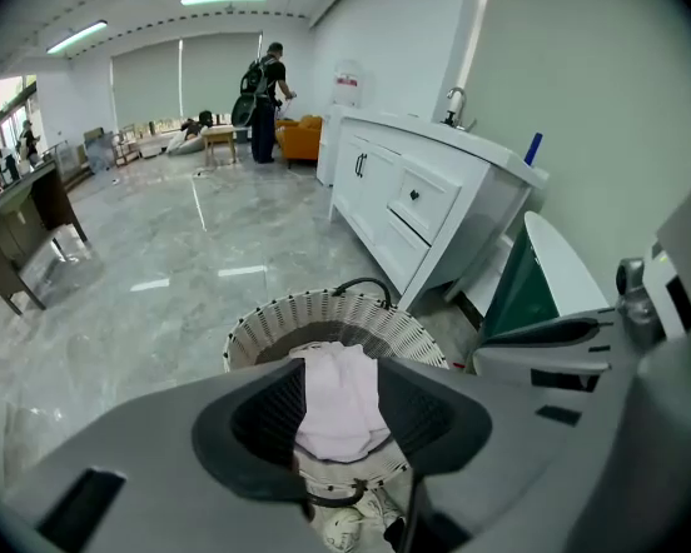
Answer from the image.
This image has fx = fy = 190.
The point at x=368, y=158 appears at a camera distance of 83.5 cm.
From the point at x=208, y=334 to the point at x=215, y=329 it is 3.9 cm.
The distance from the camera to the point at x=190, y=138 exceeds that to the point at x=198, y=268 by 197.9 cm.
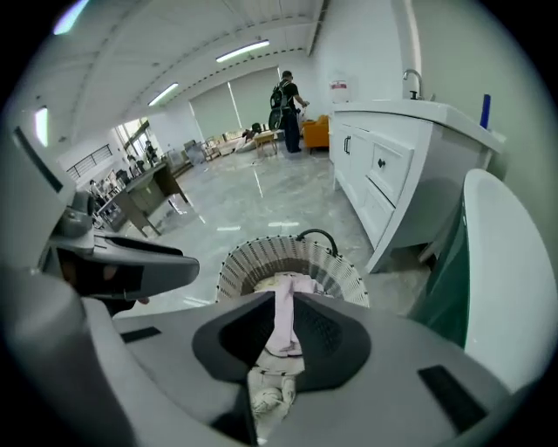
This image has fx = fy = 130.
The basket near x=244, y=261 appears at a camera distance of 48.3 cm.
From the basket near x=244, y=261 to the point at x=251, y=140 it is 502.4 cm.
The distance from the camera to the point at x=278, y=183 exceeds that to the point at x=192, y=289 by 88.0 cm.
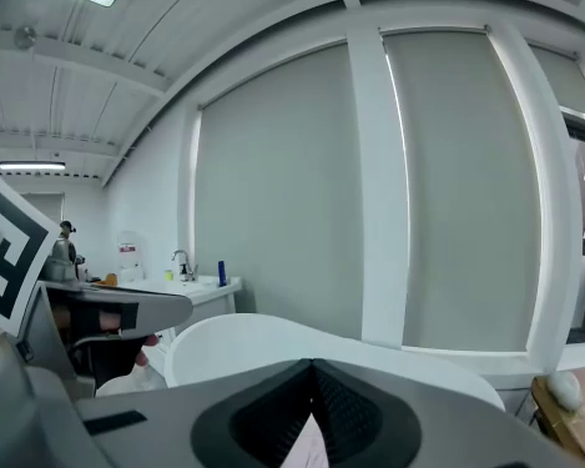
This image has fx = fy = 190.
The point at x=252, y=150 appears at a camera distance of 145.9 cm.
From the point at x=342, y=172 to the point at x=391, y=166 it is 31.8 cm.
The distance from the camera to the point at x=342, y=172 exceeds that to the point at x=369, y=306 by 26.9 cm.
